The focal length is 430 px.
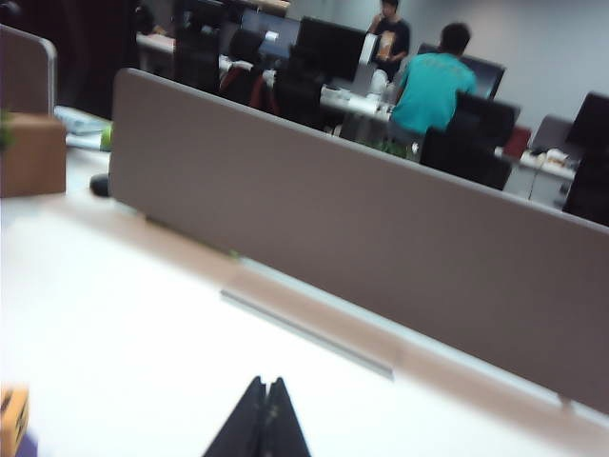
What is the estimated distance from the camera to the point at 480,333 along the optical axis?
0.811 meters

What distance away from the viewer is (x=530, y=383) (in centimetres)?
86.4

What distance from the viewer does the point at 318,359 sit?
30.89 inches

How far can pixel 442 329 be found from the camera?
2.753ft

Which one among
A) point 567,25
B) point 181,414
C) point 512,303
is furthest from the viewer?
point 567,25

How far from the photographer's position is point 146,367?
0.675 m

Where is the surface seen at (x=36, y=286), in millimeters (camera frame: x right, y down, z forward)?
(-493, 106, 785)

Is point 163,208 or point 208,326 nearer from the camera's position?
point 208,326

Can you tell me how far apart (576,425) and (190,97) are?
0.974 metres

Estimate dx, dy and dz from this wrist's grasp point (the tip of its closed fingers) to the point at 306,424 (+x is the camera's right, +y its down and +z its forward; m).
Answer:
(0.004, 0.257, 0.553)

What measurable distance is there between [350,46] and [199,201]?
2.420 meters

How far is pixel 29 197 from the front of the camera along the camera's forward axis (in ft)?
3.512

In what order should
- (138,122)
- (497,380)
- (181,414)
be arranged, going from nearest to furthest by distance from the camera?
(181,414)
(497,380)
(138,122)

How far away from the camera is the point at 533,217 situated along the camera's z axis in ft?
2.360

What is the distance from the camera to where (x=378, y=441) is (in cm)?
65.0

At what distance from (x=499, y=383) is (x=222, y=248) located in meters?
0.646

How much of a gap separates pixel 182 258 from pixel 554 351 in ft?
2.517

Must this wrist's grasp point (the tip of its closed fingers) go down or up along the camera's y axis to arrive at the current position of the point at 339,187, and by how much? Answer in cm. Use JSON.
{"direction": "up", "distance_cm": 11.4}

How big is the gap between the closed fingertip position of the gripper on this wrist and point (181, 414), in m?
0.589

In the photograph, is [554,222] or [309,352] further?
[309,352]

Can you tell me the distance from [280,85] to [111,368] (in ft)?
6.457

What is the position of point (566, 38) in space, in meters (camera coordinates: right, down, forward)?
(2.371, -1.742, 4.004)

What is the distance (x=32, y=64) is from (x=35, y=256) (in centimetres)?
50.8

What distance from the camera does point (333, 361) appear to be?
789 millimetres

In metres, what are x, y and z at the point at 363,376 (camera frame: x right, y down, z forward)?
(0.094, 0.265, 0.770)

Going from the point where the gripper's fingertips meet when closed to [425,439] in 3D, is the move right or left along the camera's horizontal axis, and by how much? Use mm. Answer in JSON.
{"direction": "right", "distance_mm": 189}
